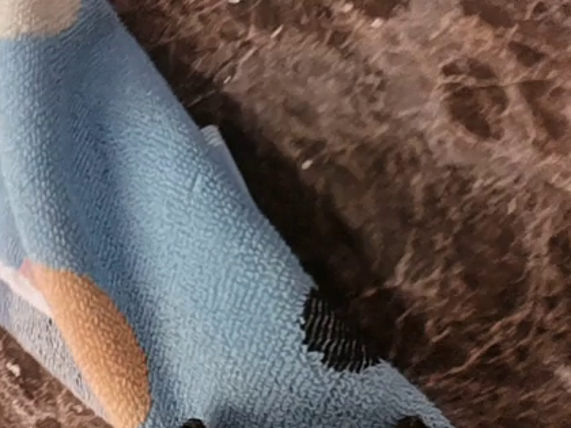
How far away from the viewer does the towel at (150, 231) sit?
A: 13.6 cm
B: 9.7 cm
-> B: 9.7 cm
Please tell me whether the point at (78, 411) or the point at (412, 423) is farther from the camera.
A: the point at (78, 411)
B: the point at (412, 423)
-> A: the point at (78, 411)
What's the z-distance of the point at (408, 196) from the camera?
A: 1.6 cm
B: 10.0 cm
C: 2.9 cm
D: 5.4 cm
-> B: 10.0 cm
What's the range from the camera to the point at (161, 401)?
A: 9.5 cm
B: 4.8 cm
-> A: 9.5 cm
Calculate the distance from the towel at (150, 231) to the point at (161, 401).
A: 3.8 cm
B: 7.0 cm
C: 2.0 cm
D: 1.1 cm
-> A: 3.8 cm
